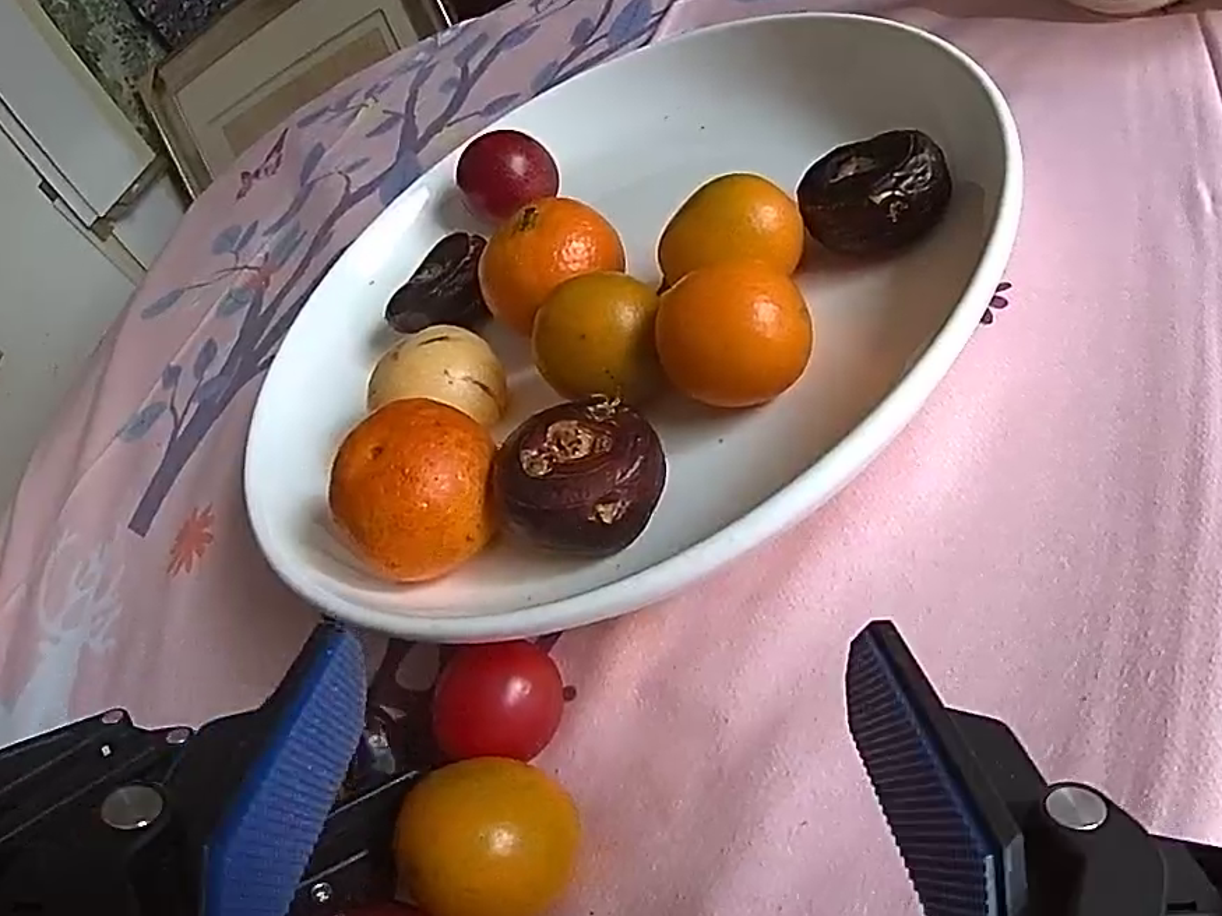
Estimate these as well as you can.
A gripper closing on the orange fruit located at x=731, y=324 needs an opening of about 37 millimeters.
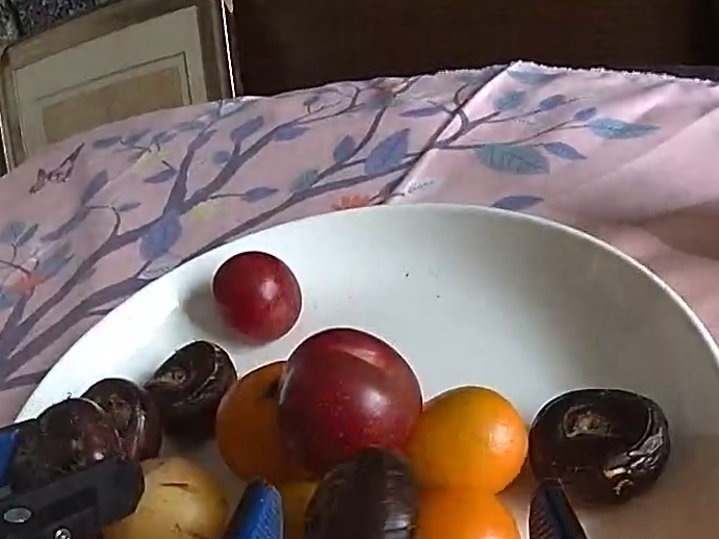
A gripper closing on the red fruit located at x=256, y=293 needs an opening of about 39 millimeters.
